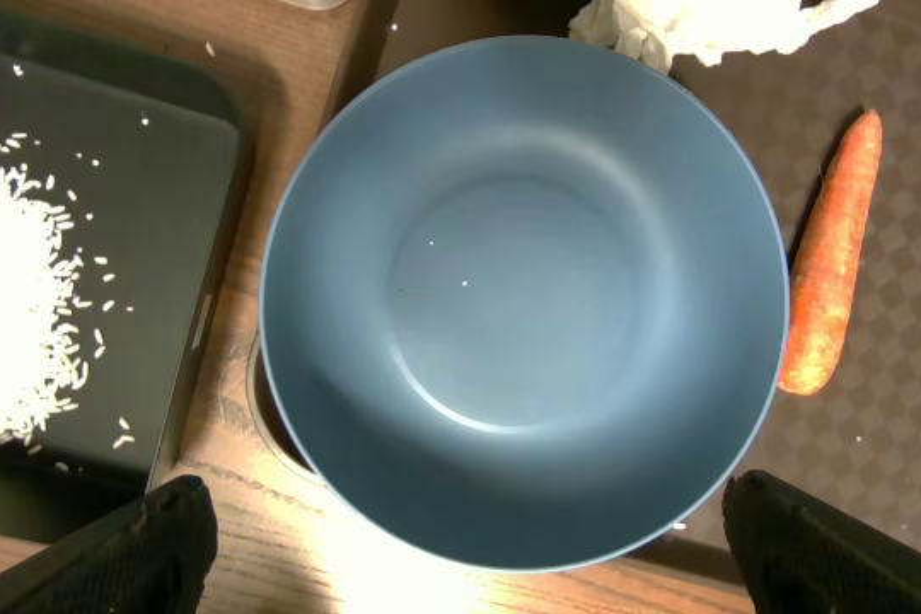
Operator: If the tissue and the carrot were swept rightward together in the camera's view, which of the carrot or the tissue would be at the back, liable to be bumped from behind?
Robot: the tissue
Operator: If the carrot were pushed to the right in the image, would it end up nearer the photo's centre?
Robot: no
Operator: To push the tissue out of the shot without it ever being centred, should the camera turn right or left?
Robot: left
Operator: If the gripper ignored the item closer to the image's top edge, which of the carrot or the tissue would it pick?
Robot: the carrot
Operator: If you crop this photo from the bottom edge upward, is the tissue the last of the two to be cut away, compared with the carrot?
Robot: yes
